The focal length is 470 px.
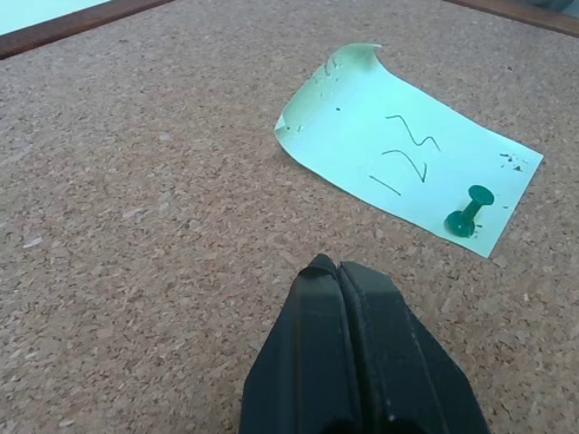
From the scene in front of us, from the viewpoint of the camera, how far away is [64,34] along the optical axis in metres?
0.209

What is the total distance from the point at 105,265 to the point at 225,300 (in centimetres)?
3.2

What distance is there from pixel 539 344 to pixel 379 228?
0.047 meters

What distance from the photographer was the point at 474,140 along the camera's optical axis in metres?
0.149

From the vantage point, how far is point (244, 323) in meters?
0.102

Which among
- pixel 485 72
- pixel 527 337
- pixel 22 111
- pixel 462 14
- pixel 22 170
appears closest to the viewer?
pixel 527 337

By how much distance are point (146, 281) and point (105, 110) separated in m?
0.082

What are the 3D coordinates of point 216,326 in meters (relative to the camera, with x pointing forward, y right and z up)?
(0.101, -0.016, -0.024)

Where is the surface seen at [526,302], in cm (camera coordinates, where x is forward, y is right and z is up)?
(10.6, 5.6, -2.0)

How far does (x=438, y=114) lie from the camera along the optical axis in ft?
0.501

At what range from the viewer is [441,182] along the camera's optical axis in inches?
5.37

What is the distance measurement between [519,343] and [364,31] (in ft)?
0.531

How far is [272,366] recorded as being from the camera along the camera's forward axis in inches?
2.70

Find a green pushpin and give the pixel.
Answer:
(466, 211)

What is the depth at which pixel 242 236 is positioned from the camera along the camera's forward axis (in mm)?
121

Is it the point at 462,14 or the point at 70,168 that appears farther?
the point at 462,14

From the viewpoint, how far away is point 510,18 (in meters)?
0.226

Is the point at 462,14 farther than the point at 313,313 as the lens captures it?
Yes
